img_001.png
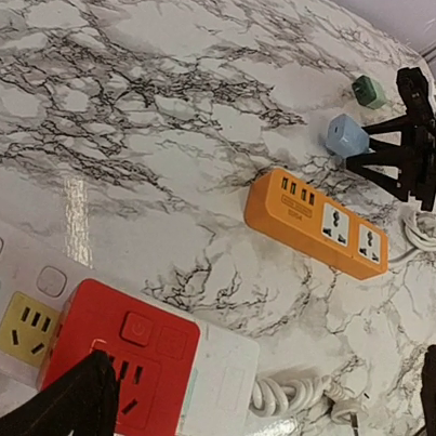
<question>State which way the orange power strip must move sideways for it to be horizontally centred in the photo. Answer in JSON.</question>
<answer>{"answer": "left"}</answer>
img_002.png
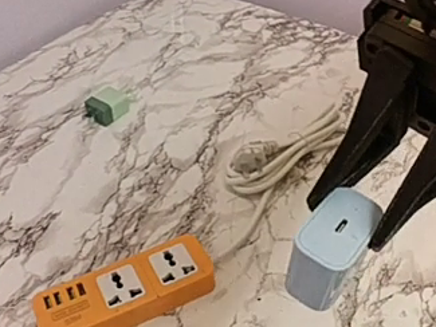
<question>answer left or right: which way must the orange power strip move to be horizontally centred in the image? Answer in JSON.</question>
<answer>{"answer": "right"}</answer>
